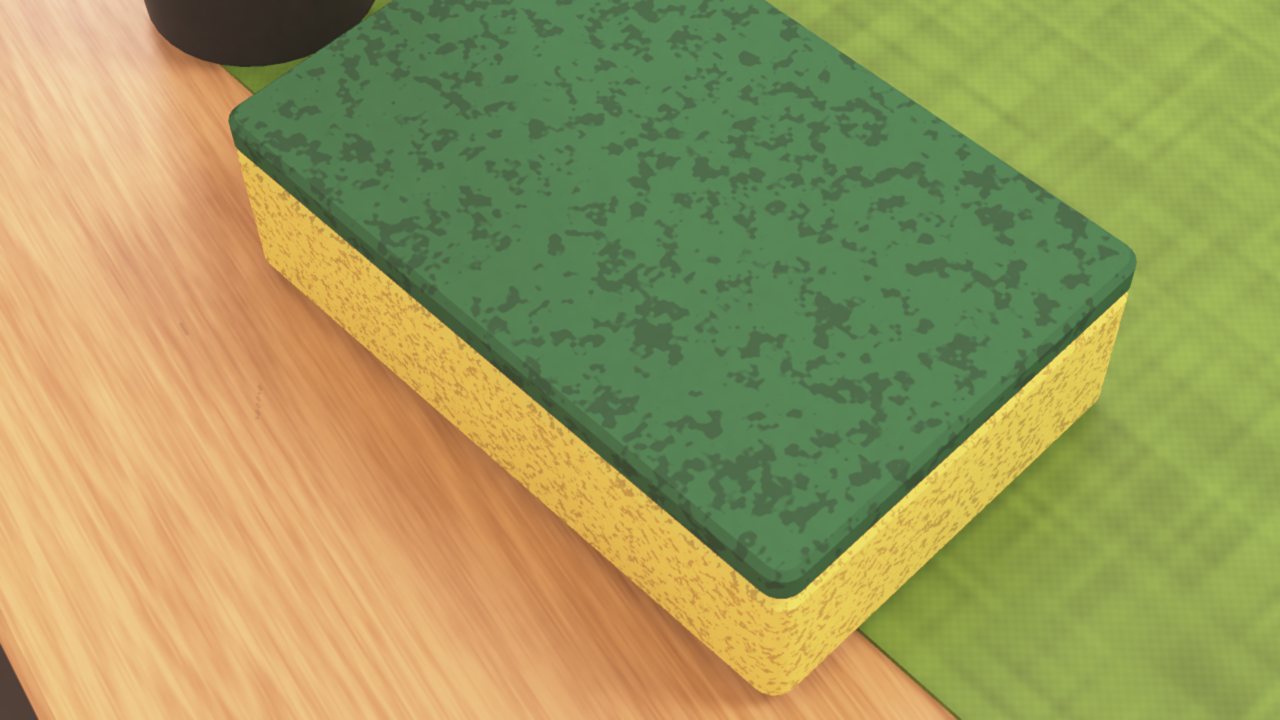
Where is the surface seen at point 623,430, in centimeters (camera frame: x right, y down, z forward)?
(-0.2, 0.9, 25.1)

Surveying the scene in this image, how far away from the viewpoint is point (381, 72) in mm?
287

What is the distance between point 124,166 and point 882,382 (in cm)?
13.5

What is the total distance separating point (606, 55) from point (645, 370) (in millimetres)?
55

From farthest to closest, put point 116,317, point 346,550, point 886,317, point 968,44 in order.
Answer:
1. point 968,44
2. point 116,317
3. point 346,550
4. point 886,317

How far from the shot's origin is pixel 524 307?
26.2 centimetres

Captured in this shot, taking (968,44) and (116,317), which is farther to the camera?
(968,44)

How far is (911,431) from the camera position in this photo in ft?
0.820

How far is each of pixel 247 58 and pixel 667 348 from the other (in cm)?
11.0

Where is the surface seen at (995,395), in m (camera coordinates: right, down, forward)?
(0.044, 0.004, 0.254)

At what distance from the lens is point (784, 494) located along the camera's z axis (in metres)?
0.245

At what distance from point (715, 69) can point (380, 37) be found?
0.048 meters

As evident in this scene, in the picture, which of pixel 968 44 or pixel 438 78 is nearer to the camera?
pixel 438 78

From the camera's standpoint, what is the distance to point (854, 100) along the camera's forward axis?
282 mm

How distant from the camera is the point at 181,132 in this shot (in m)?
0.326

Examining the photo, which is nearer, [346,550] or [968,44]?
[346,550]

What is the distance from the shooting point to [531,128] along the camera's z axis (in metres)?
0.280

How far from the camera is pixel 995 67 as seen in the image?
0.329 meters

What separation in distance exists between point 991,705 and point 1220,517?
4.4cm

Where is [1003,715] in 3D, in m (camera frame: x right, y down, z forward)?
(0.047, 0.046, 0.263)

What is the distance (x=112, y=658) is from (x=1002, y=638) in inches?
4.64

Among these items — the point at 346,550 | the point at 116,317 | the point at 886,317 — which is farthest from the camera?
the point at 116,317

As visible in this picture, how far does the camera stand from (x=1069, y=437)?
0.287 m
